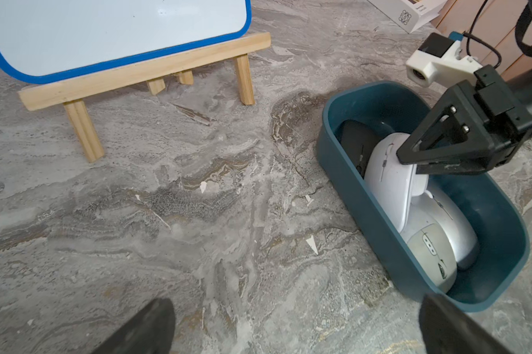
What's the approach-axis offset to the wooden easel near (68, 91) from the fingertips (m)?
Roughly 0.137 m.

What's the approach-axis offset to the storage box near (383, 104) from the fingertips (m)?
Roughly 0.297 m.

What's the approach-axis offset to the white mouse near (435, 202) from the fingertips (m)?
Roughly 0.194 m.

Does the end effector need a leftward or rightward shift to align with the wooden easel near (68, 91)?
Left, I think.

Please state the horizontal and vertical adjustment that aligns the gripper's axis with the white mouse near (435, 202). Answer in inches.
Move 6.5 in right and 4.0 in down.

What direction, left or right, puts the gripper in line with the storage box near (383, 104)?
From what I can see, right.

